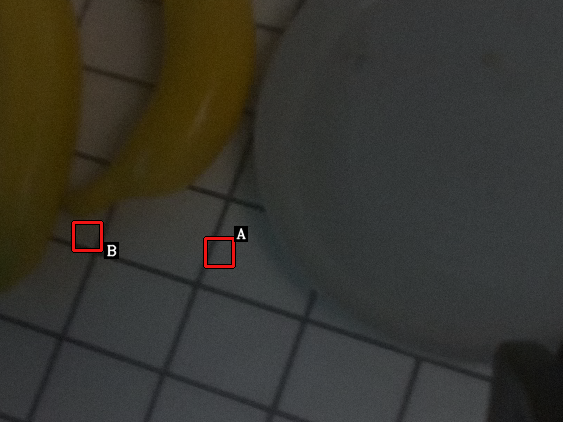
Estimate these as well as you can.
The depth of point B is 365 millimetres.
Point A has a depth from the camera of 356 millimetres.
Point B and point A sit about 60 millimetres from each other.
